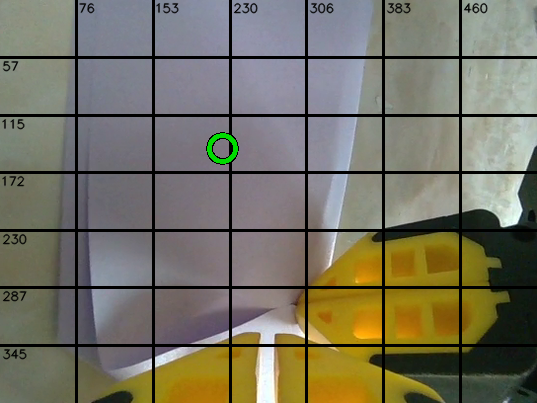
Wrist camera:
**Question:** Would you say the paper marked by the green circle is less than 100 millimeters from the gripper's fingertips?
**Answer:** yes

